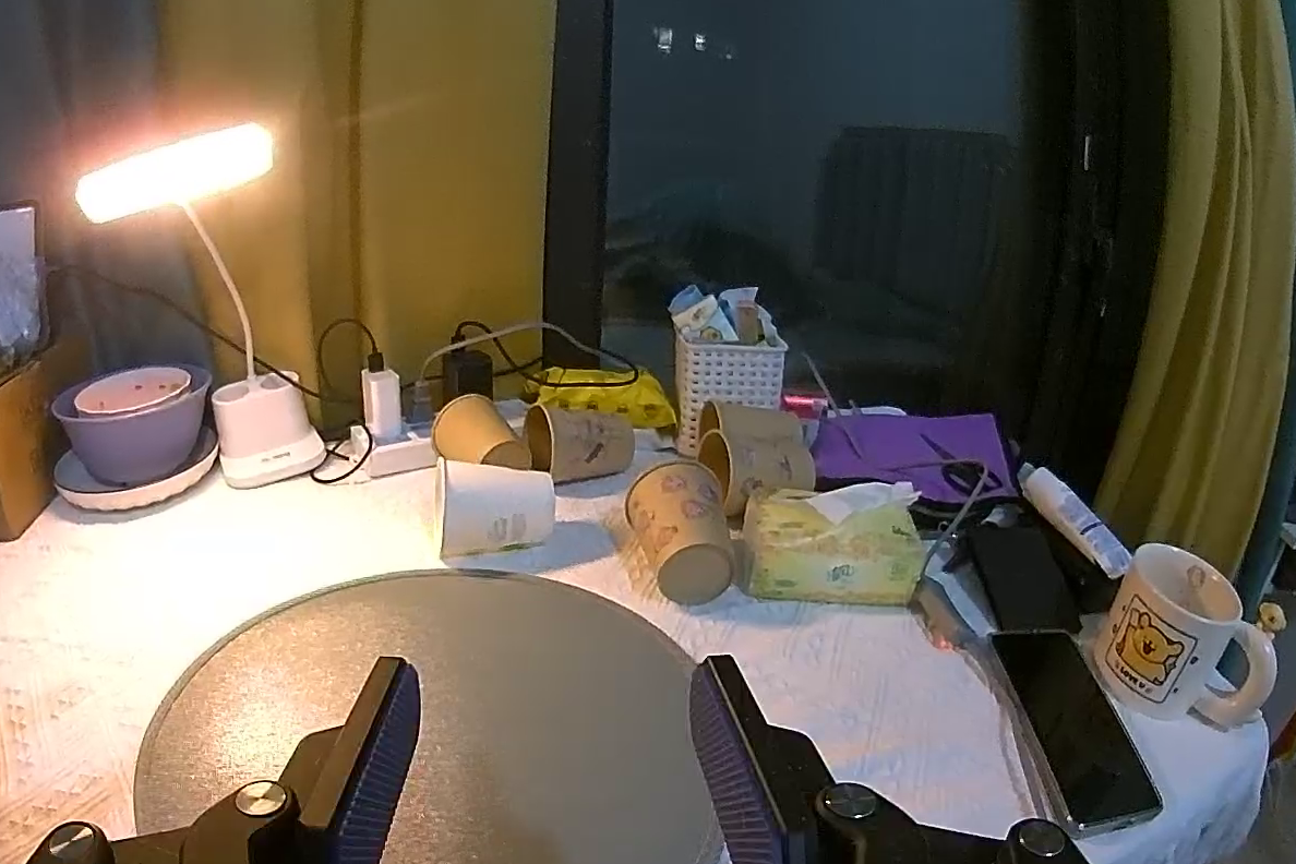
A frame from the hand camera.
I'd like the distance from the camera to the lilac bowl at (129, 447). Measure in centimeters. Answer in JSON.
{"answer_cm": 51.2}

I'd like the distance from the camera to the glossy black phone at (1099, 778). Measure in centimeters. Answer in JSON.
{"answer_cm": 25.4}

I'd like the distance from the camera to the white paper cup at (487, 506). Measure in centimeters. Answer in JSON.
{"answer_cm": 45.9}

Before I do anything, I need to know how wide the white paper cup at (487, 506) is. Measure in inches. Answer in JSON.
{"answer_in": 2.4}

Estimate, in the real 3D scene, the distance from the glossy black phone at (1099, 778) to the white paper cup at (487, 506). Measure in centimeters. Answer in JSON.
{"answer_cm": 43.0}

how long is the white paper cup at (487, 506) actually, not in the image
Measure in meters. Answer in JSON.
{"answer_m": 0.085}

